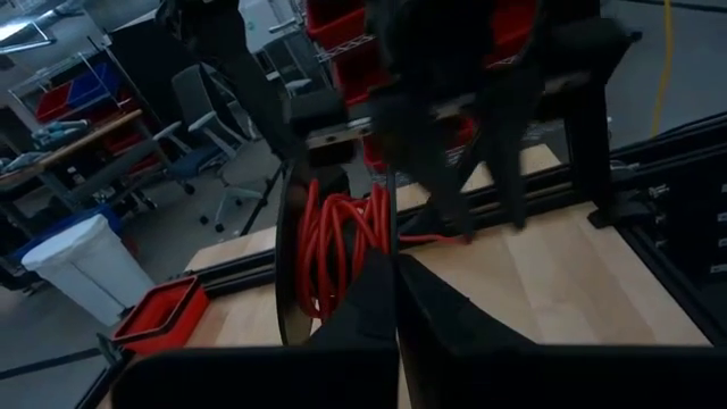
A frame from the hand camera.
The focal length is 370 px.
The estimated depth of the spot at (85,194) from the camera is 9.9 feet.
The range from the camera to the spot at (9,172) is 9.3 feet.
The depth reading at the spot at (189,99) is 9.3 feet.
